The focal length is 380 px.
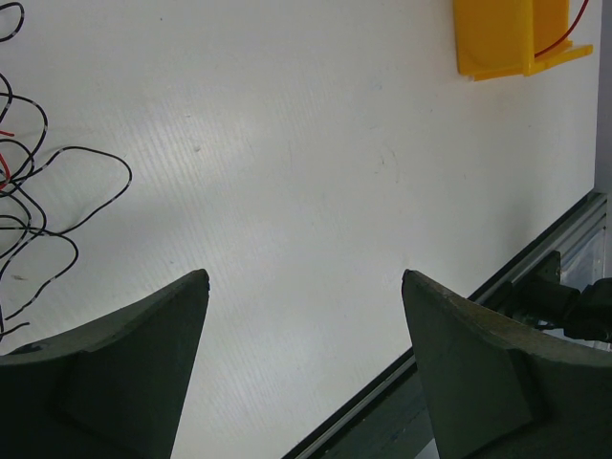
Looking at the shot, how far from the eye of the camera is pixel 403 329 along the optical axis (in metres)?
0.44

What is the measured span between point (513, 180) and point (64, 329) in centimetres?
54.0

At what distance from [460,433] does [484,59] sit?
0.39 meters

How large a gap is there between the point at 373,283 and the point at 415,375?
6.36 inches

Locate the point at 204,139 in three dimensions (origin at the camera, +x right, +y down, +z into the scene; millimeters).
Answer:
(-74, -68, 264)

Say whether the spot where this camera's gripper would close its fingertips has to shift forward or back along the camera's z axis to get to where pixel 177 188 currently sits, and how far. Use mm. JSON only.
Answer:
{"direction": "forward", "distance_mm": 111}

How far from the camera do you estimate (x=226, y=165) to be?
0.28 meters

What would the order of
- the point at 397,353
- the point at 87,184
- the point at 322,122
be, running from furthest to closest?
the point at 397,353, the point at 322,122, the point at 87,184

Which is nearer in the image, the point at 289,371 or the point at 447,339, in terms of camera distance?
the point at 447,339

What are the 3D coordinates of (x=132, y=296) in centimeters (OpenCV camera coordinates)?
(-12.2, 4.2, 25.8)

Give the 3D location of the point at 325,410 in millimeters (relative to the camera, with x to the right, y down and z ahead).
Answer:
(18, 184, 392)

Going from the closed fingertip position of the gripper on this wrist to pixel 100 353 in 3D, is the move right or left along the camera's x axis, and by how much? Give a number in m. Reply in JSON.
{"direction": "left", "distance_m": 0.039}

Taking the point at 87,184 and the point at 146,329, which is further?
the point at 87,184

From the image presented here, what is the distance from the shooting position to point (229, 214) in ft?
0.94

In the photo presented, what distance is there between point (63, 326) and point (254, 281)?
136mm

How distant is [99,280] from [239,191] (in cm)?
11.4

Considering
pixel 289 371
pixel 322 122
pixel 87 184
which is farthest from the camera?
pixel 289 371

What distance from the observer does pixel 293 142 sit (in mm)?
306

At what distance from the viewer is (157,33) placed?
0.769 feet

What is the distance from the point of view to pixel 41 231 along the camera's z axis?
0.723ft

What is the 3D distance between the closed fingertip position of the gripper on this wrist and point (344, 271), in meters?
0.22

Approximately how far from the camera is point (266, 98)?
11.23 inches

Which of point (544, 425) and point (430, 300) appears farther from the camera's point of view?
point (430, 300)

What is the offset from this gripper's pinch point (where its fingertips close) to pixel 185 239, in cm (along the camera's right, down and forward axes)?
(-8.8, -1.4, 12.2)

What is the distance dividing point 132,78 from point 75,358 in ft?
0.71

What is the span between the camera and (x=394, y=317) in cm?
42.6

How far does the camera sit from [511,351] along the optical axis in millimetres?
71
